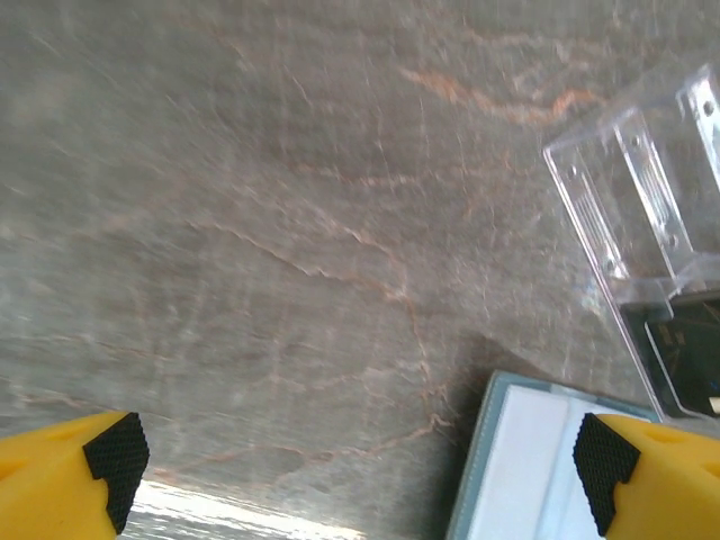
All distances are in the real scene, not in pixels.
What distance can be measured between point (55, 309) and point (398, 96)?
0.540ft

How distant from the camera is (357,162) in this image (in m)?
0.197

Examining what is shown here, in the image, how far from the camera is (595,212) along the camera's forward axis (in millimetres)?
252

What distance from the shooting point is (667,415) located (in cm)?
27.7

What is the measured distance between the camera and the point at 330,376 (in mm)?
196

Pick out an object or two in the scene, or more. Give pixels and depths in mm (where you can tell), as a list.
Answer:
- black card [689,349]: 247 mm
- acrylic stand [636,191]
- card holder [523,473]: 226 mm

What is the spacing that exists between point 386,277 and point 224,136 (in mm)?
92

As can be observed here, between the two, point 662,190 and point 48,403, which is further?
point 662,190

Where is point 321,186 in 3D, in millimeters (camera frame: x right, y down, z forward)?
(-14, -37, 191)

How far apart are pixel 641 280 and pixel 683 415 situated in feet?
0.309

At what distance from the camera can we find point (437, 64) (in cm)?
21.0

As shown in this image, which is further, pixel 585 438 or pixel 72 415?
pixel 72 415

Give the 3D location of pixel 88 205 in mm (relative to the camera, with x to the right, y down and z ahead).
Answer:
(-96, -24, 158)

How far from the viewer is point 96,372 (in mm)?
162

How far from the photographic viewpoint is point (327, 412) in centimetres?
19.7

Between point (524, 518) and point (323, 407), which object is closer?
point (323, 407)

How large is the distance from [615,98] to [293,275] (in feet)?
0.703

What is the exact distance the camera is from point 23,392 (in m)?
0.153
